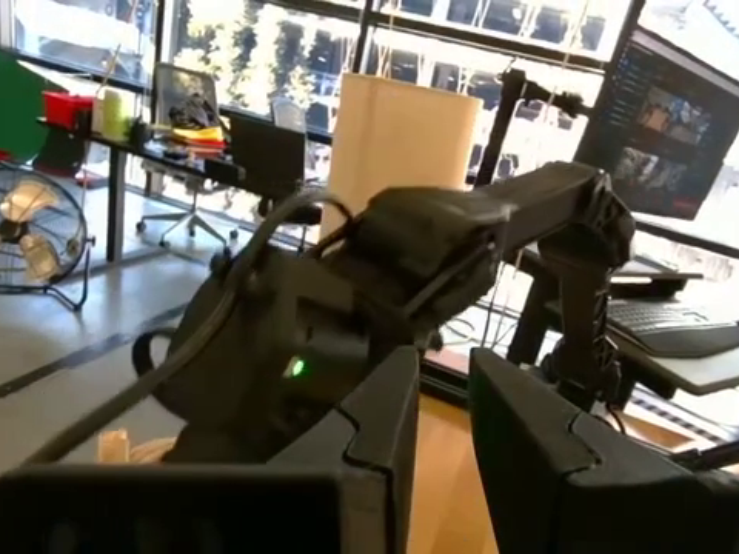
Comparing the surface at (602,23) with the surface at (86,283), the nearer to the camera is the surface at (86,283).
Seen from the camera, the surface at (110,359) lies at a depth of 2.10 metres.
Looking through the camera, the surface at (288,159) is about 2.22 metres away.
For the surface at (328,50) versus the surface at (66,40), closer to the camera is the surface at (328,50).
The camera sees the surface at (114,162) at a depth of 2.77 metres.
